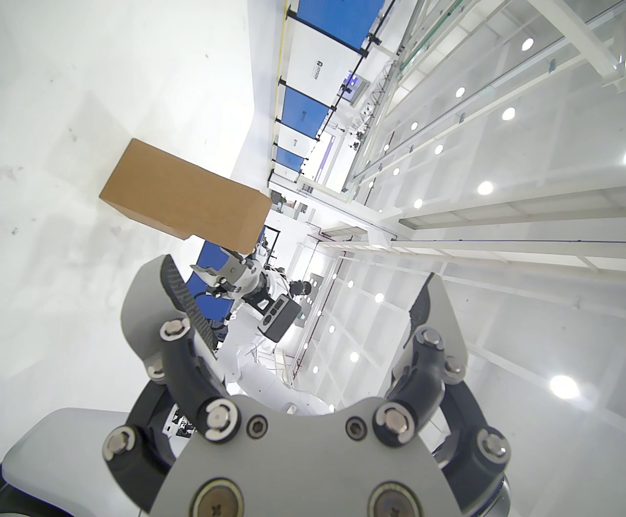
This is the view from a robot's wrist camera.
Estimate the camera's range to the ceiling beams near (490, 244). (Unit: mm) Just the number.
5721
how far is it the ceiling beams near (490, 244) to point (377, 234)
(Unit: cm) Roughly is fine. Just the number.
368
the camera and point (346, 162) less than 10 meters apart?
yes
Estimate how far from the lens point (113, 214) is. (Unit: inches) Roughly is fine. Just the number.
11
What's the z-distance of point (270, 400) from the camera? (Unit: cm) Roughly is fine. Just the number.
62
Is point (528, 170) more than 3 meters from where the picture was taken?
yes
